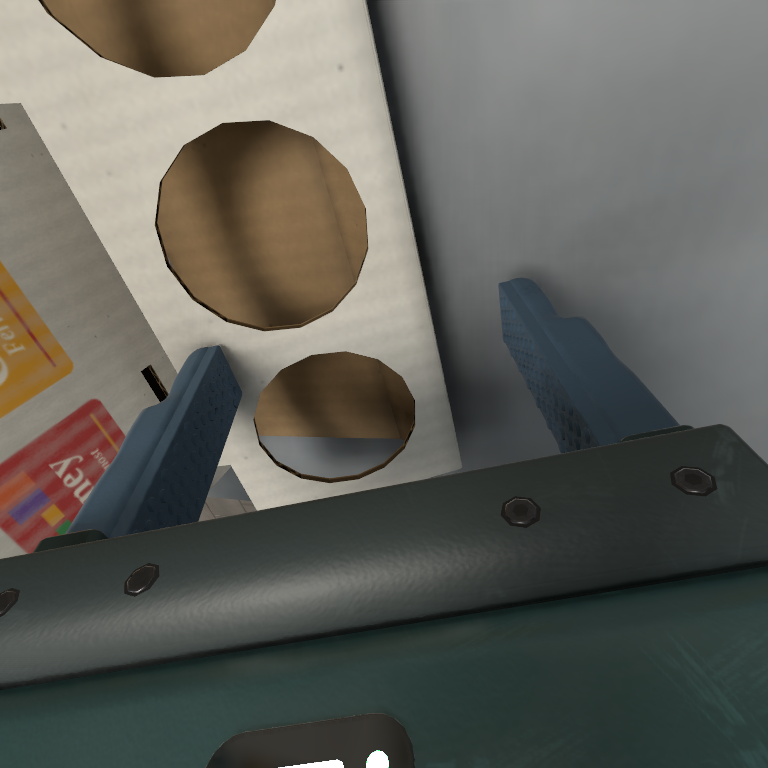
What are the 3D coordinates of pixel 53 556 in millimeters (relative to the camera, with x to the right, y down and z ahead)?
(-49, 26, 70)

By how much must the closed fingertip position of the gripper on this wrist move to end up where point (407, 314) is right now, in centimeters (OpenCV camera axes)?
(1.5, -0.9, 0.3)

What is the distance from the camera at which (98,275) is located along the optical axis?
172 mm

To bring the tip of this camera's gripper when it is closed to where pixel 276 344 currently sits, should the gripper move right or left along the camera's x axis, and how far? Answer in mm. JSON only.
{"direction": "left", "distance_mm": 28}

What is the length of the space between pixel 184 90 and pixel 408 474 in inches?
5.72

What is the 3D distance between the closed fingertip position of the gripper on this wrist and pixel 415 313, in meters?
0.020

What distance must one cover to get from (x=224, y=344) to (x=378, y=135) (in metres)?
0.077

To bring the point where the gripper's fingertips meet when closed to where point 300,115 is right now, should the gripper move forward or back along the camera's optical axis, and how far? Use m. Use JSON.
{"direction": "back", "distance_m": 0.030}

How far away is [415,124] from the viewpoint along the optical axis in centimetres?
14.2

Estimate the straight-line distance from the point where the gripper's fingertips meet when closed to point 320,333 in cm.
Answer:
1.4

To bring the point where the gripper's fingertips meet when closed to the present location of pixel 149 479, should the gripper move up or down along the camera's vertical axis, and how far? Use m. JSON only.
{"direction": "down", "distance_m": 0.034}

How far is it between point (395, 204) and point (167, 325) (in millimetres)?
78

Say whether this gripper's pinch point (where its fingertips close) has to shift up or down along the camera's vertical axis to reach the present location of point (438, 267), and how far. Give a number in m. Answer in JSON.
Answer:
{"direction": "up", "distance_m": 0.027}

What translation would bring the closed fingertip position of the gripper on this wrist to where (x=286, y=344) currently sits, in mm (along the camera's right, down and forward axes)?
(-25, 1, 3)

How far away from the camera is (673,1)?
0.111 meters

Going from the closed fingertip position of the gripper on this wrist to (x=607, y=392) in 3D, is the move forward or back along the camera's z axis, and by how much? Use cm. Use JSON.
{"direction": "back", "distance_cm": 6.1}

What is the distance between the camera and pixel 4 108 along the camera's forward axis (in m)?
0.144

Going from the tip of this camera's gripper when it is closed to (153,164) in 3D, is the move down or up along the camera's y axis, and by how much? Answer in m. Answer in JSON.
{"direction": "up", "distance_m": 0.043}

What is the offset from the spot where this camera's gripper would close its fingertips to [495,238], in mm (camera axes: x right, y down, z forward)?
(43, -34, 3)

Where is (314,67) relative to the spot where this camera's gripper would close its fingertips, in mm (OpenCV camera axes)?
(-10, -64, -35)
